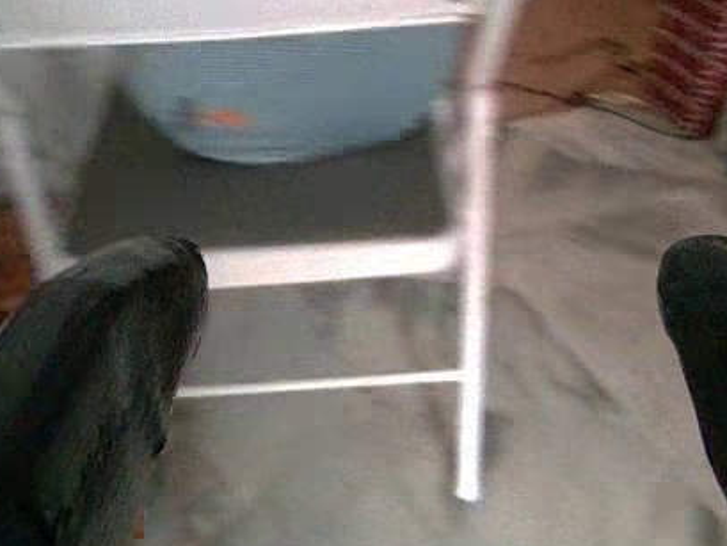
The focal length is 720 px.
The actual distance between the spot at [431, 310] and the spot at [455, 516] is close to 11.7 in.
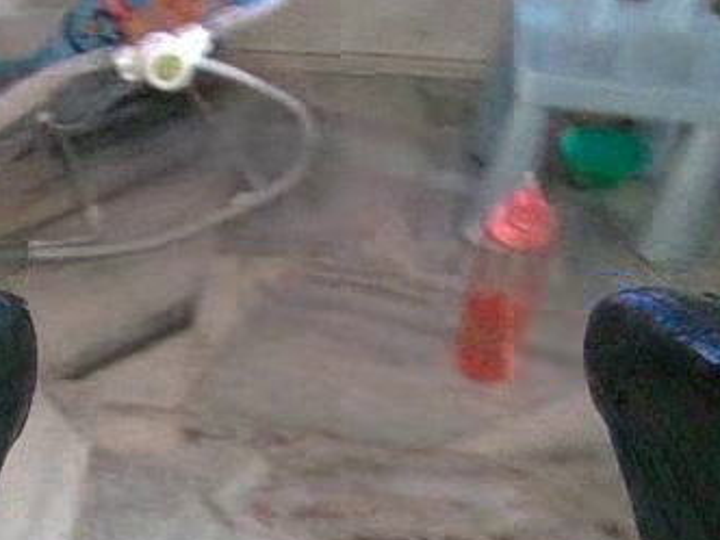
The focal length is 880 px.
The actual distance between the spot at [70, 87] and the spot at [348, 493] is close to 24.3 in.
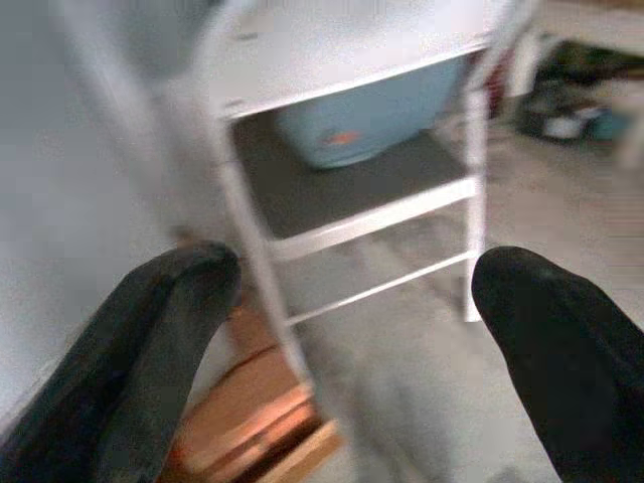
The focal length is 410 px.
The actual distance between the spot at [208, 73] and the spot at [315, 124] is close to 7.0 in.
